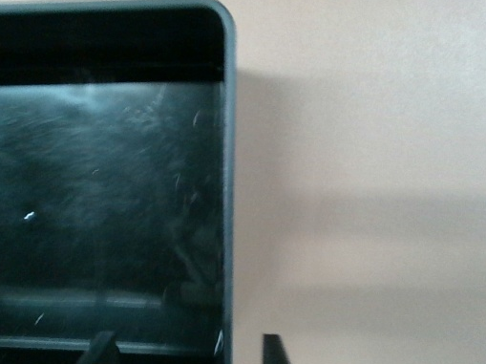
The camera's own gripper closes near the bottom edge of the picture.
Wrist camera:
> need to line the fingers up with the box at (x=81, y=198), which way, left or right?
left
> how far do the fingers have to go forward to get to the box at (x=81, y=198)
Report lengths in cm. Digits only.
10.1
> tell me up or down in the wrist image to point at the box at (x=81, y=198)
up
